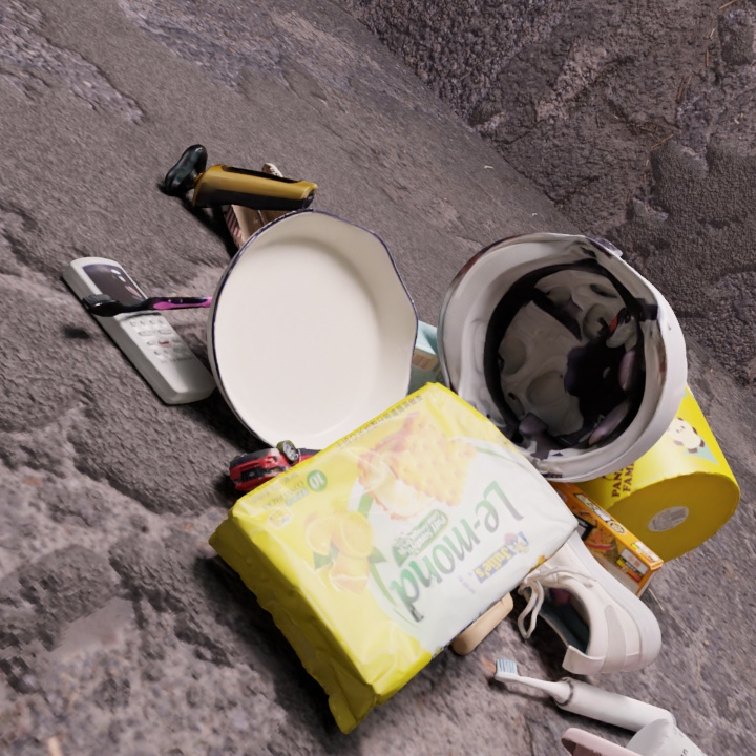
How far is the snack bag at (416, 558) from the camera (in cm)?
67.4
